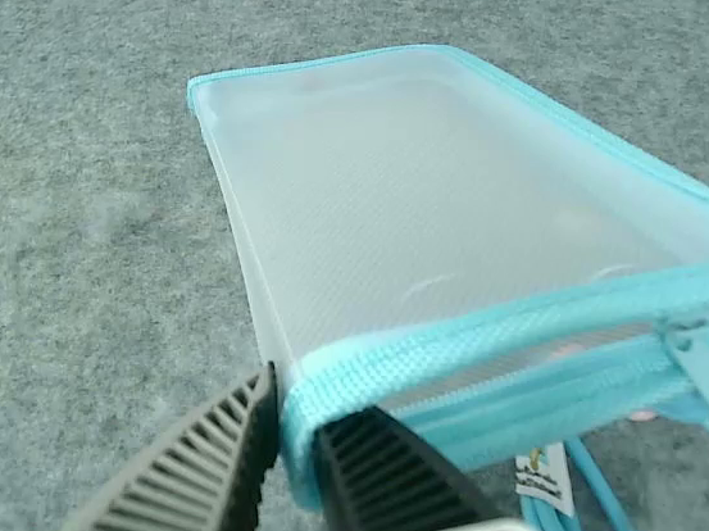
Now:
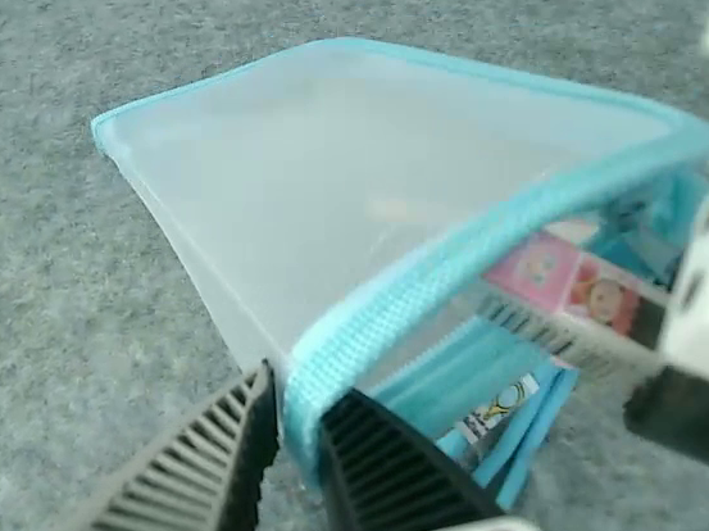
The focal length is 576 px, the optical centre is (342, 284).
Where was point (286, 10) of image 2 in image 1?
[488, 2]
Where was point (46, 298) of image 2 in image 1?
[220, 239]
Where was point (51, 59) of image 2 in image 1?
[252, 13]
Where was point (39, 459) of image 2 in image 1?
[194, 389]
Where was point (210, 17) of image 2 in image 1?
out of view
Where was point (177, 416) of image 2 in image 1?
hidden
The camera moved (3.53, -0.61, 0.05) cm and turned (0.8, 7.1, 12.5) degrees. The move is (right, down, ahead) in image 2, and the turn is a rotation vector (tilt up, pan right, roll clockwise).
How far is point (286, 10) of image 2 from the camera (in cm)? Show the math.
Match in image 1: (488, 2)
Lens distortion: small
With the camera's turn undone = (488, 2) rotated by (-0.8, -7.1, -12.5) degrees = (352, 0)
Parallax in x = 352 - 286 = 66 px
Pixels from centre = 352 - 342 = 10 px
Depth = (focal length * move right - pixels from centre * move ahead) / parallax = (576 * 3.53 - 10 * 0.05) / 66 = (2033.28 - 0.5) / 66 = 2032.78 / 66 = 30.8 cm
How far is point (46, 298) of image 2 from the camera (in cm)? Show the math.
Match in image 1: (220, 239)
Lens distortion: small
With the camera's turn undone = (220, 239) rotated by (-0.8, -7.1, -12.5) degrees = (137, 282)
Parallax in x = 137 - 46 = 91 px
Pixels from centre = 137 - 342 = -205 px
Depth = (focal length * move right - pixels from centre * move ahead) / parallax = (576 * 3.53 - (-205) * 0.05) / 91 = (2033.28 - (-10.25)) / 91 = 2043.53 / 91 = 22.5 cm
